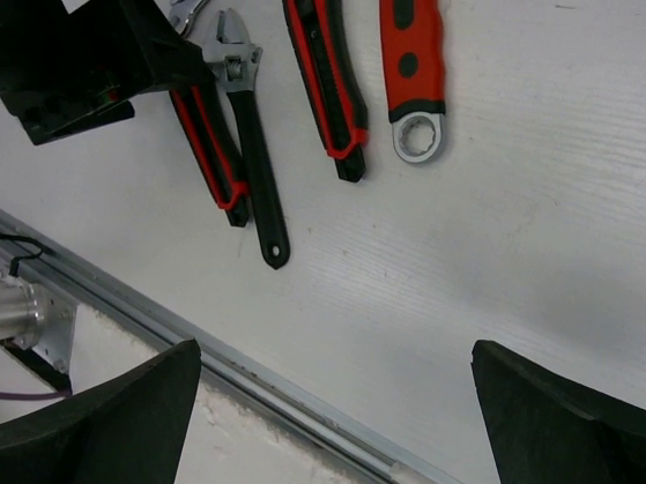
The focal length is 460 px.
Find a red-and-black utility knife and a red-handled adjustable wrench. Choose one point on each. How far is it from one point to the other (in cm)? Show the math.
Red-and-black utility knife: pixel (314, 20), depth ≈ 28.5 cm
Red-handled adjustable wrench: pixel (411, 31), depth ≈ 25.4 cm
Difference in the image plane ≈ 6.2 cm
Depth difference = 28.5 − 25.4 = 3.1 cm
Total distance = √(difference in the image plane² + depth difference²) = √(6.2² + 3.1²) = 6.9 cm
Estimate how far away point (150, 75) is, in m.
0.25
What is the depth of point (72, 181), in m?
0.46
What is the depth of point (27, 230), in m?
0.51
